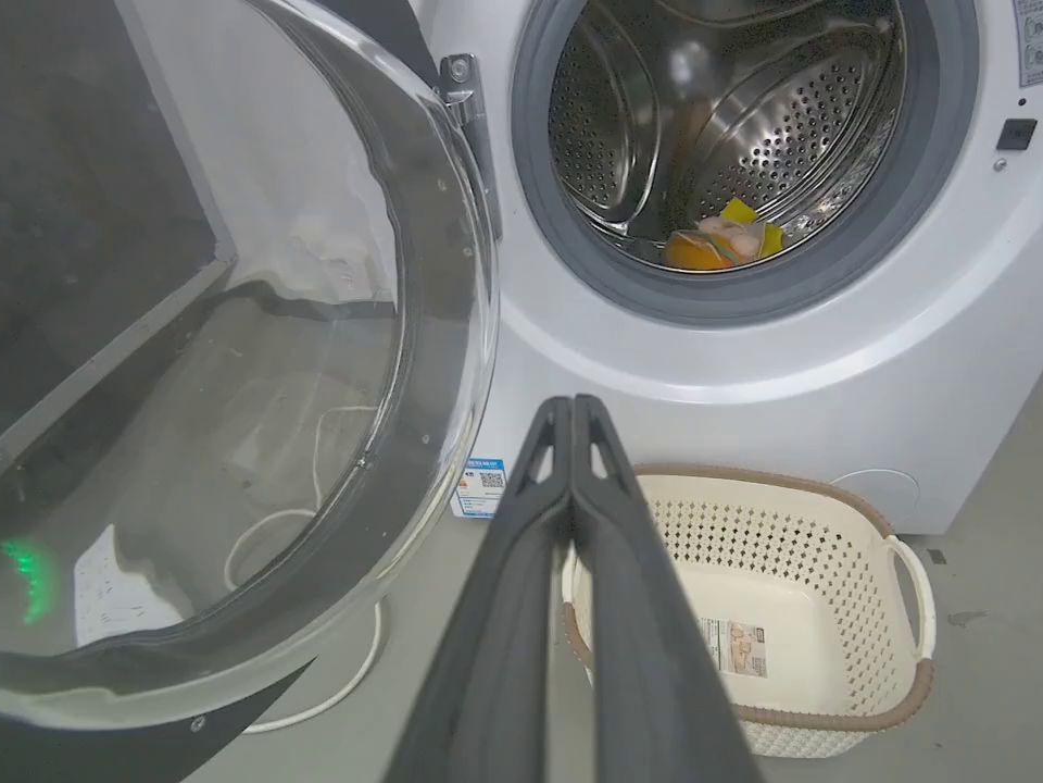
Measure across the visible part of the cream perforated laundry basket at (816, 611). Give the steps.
Real span ~ 25.2 cm
Opposite edges: (759, 474), (868, 733)
Span in pixels = sqrt((868 - 759)**2 + (733 - 474)**2) = 281 px
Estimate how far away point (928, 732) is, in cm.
50.1
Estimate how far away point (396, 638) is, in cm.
61.2
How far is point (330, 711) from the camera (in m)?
0.55
